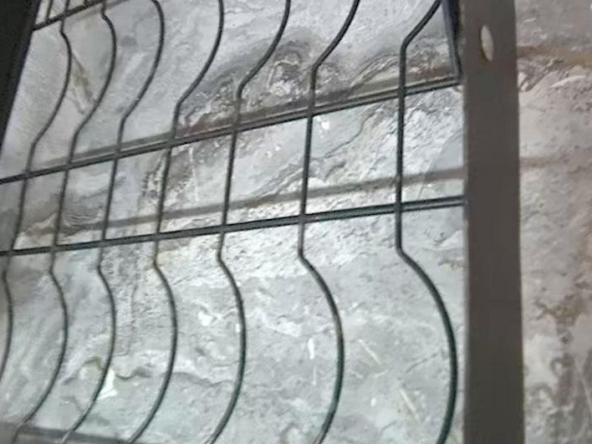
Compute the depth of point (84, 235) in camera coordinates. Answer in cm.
The camera is 29.5 cm from point (84, 235).
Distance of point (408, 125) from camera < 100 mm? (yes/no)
no
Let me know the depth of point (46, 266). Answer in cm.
30.9 cm, roughly.
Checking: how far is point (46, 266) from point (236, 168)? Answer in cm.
It comes to 13.0 cm.
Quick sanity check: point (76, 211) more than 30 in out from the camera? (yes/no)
no
